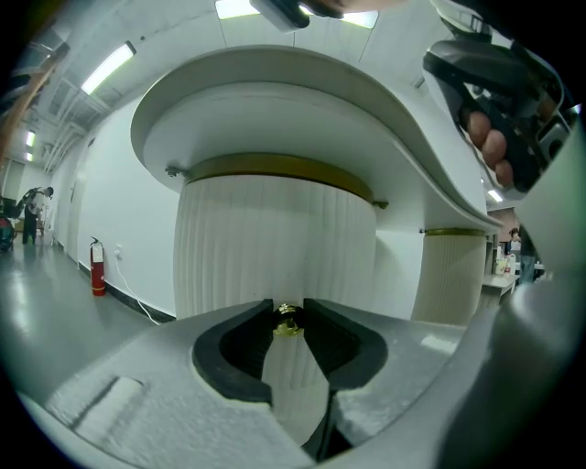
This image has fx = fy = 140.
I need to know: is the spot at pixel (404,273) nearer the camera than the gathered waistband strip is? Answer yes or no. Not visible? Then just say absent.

absent

